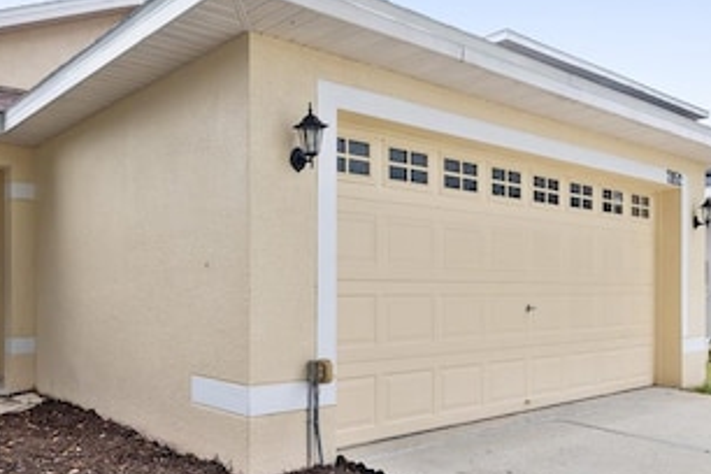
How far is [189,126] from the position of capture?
14.1 ft

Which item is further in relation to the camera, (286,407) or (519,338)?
(519,338)

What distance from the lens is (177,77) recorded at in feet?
14.5

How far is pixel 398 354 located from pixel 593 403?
2.80 metres

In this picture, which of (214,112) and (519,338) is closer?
(214,112)

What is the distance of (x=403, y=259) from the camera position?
4.94 meters

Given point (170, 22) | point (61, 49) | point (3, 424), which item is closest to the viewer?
point (170, 22)

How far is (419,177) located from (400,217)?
41 centimetres

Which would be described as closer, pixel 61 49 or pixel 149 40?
pixel 149 40

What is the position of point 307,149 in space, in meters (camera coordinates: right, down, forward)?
(-0.31, -0.53, 3.94)

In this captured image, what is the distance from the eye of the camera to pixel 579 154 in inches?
249

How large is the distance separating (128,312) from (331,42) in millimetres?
2568

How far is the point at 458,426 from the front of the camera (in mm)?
5294

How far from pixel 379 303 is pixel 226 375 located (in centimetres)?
135

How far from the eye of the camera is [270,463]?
150 inches

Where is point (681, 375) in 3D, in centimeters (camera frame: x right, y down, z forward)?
(364, 158, 759)

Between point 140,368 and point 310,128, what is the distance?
7.58 feet

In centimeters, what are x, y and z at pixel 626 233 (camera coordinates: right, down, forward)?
(292, -2, 739)

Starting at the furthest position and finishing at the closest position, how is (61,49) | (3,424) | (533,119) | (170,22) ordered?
(61,49) > (533,119) > (3,424) > (170,22)

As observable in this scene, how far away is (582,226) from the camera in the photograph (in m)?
6.77

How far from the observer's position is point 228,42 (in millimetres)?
3951

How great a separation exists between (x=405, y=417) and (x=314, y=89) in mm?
2553

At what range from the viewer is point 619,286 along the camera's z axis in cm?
726
